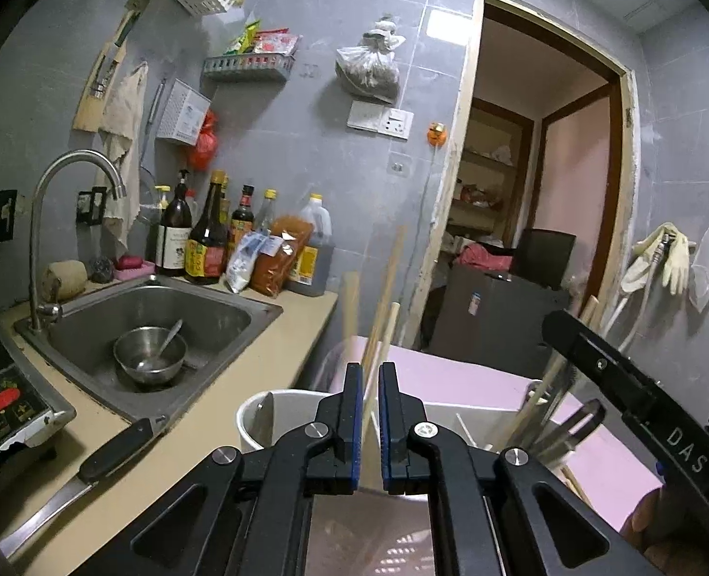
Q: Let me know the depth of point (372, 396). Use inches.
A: Approx. 4.7 inches.
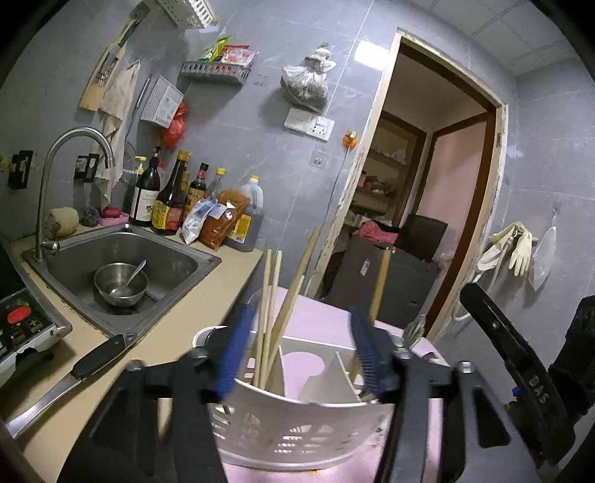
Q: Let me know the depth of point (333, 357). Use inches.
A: Approx. 7.8 inches.
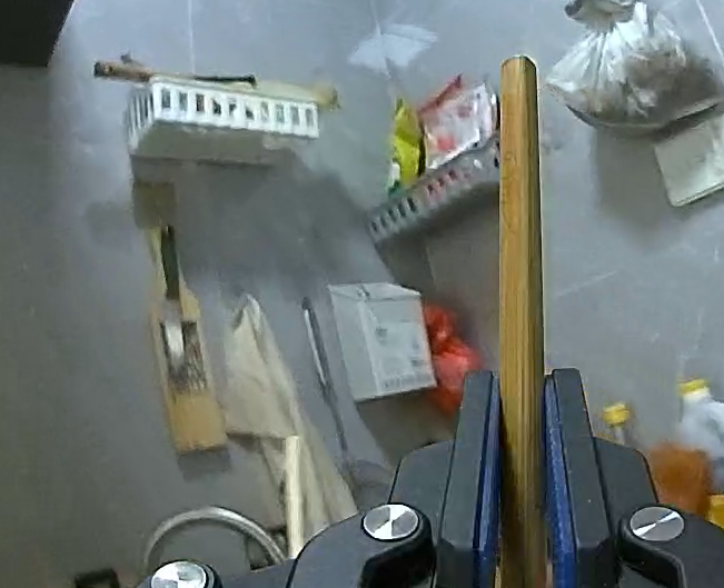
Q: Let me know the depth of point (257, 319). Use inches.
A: Approx. 36.1 inches.
